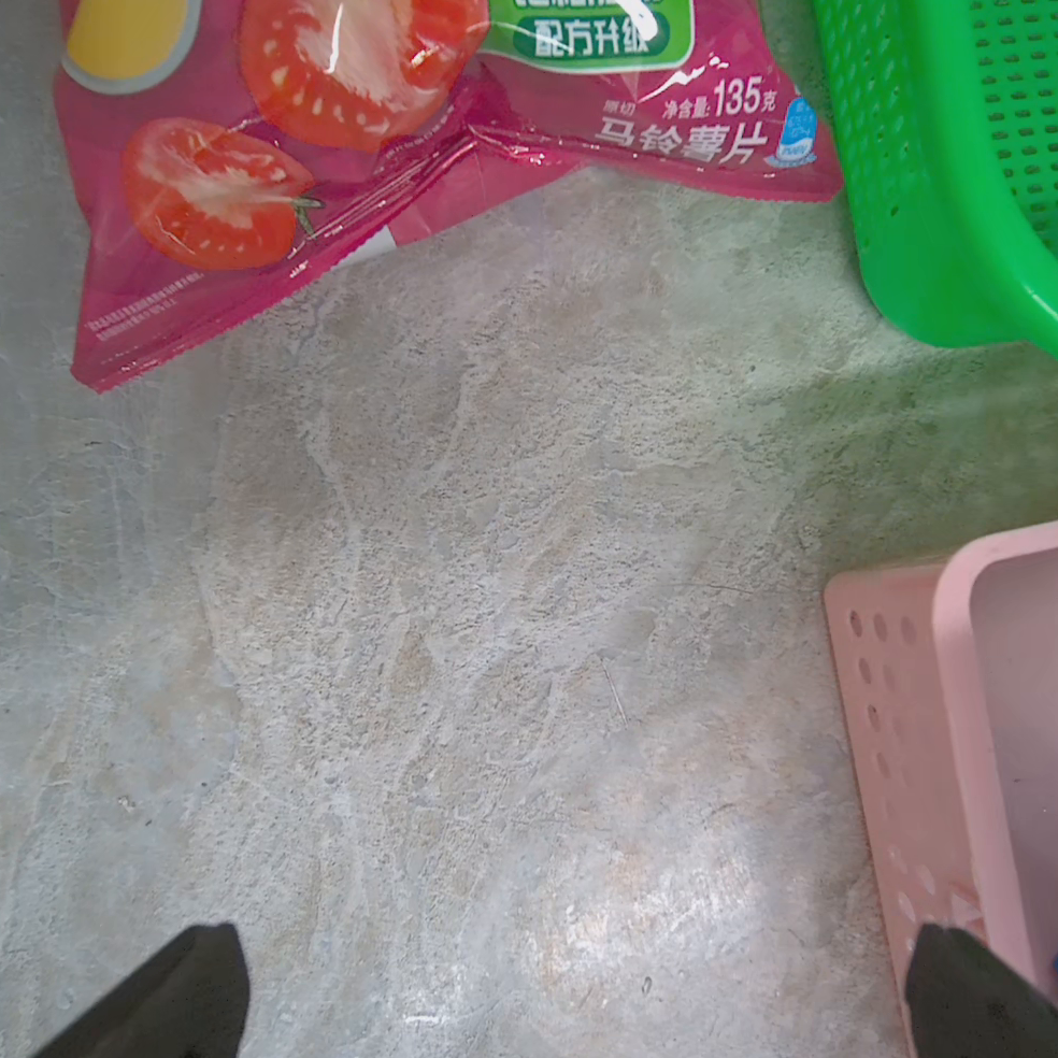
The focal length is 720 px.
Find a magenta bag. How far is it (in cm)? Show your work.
Position in the image: (353, 52)
Opposite edges: (61, 129), (778, 71)
Apparent span = sqrt((778 - 61)**2 + (129 - 71)**2) = 719 px
Real span ~ 16.5 cm
Distance from the camera = focal length * real span / apparent span = 720 * 16.5 / 719 = 16.5 cm
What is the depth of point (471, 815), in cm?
23.5
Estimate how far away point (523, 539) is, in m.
0.240
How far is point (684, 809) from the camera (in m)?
0.246
